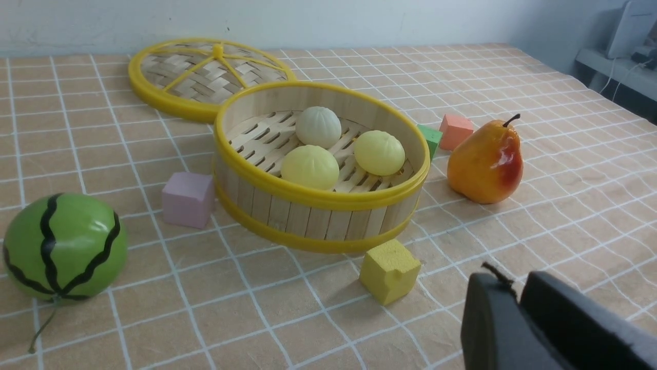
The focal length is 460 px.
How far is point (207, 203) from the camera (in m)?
0.412
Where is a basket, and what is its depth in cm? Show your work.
Position in the image: (347, 219)
Edges: (216, 141), (419, 194)
Size in pixels = √((419 - 216)² + (194 - 141)²) = 210 px
Real size ≈ 19.5 cm
Depth = focal length × real size / size in pixels = 460 × 19.5 / 210 = 42.7 cm
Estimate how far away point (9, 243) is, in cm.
29.2
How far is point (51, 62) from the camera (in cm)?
60.2
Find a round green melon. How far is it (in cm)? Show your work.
Position in the image: (64, 248)
Edges: (59, 194), (70, 301)
Size in pixels = √((70 - 59)² + (301 - 194)²) = 108 px
Real size ≈ 7.1 cm
Depth = focal length × real size / size in pixels = 460 × 7.1 / 108 = 30.2 cm
